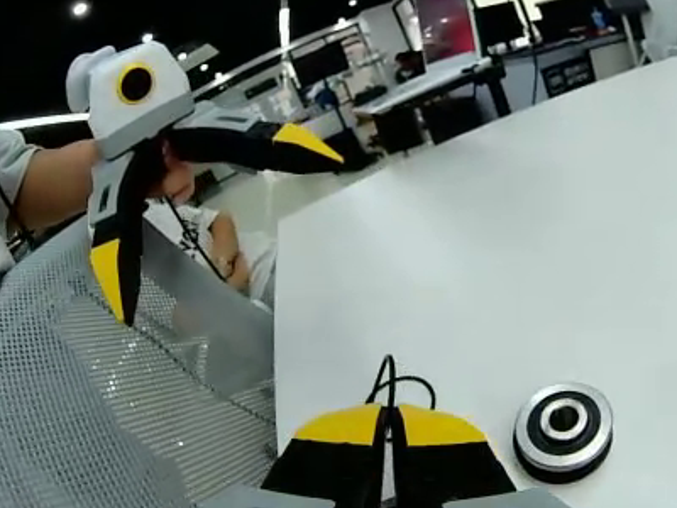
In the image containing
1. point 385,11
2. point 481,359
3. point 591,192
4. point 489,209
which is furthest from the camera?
point 385,11

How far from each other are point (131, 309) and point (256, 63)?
5.104m

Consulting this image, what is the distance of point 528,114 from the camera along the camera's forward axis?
21.97 inches

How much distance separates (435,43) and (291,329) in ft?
2.448

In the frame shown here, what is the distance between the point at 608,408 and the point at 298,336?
230mm

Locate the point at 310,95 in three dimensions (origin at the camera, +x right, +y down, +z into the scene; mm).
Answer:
(-331, -1647, 3503)

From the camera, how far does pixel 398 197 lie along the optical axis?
457mm

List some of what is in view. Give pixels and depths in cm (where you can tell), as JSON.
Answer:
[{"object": "wheel", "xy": [564, 430], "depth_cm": 10.7}, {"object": "ring", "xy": [403, 385]}]

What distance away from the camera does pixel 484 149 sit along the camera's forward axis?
47.8 cm

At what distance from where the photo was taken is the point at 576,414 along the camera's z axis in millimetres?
109

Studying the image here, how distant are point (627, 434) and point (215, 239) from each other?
3.155 ft

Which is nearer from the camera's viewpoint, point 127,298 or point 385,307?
point 127,298

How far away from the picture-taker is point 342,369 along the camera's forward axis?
0.758 feet

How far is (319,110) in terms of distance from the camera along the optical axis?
366.2cm

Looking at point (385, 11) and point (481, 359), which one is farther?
point (385, 11)

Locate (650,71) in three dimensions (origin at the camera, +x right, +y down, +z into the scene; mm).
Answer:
(709, -415, 507)

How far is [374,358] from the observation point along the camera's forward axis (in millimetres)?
227

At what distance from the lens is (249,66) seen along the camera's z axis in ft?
14.475
